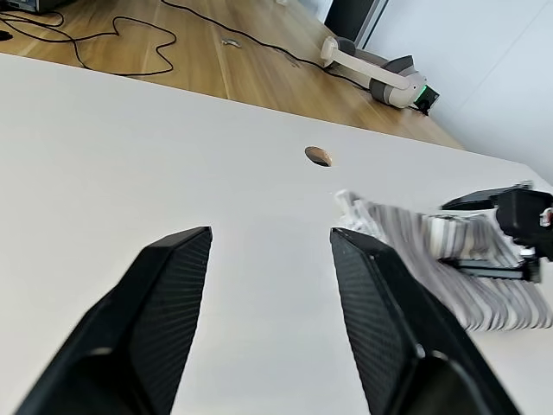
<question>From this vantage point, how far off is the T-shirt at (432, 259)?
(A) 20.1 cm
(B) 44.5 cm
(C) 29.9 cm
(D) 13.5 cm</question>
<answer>(C)</answer>
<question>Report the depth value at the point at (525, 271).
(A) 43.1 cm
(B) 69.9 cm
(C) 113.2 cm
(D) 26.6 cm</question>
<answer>(D)</answer>
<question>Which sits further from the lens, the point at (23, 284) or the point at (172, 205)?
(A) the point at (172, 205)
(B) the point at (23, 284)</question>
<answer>(A)</answer>
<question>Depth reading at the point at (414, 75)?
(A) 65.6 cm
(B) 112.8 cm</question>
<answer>(A)</answer>
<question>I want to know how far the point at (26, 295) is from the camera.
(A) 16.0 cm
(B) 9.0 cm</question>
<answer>(A)</answer>
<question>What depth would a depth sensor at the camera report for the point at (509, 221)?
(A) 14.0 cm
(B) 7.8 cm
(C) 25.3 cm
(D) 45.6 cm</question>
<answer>(C)</answer>
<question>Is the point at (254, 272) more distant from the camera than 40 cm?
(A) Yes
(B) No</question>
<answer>(B)</answer>
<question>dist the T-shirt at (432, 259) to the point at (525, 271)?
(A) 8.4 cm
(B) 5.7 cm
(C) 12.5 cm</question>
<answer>(A)</answer>
